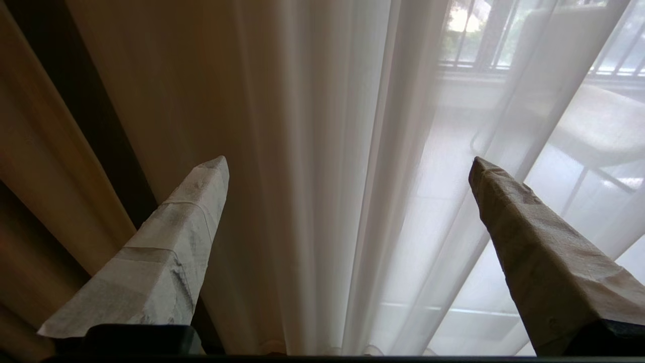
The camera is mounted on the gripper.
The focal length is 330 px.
How far does the camera sit from the surface at (545, 181) in mm? No need to be exact. -> 476
How far is the surface at (481, 232) from me, looking through this camera in mm? No need to be exact. -> 532
the depth at the surface at (490, 265) in mm? No need to be exact. -> 588
How far is the surface at (481, 232) to the surface at (490, 265) in mm? No need to be exact. -> 98
